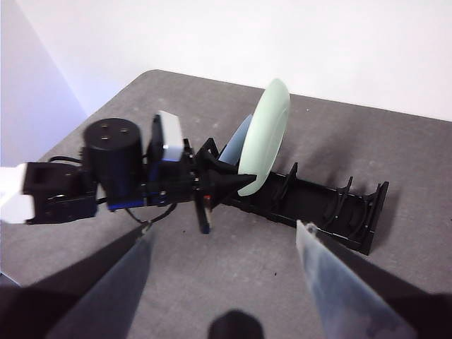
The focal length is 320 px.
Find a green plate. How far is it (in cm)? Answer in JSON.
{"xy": [265, 138], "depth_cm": 47.1}
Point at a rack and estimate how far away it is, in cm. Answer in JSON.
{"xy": [318, 205], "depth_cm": 66.3}
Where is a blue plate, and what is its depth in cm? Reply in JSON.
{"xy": [235, 145], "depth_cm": 61.9}
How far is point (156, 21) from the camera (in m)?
1.011
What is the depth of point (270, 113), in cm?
47.0
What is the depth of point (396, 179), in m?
0.682
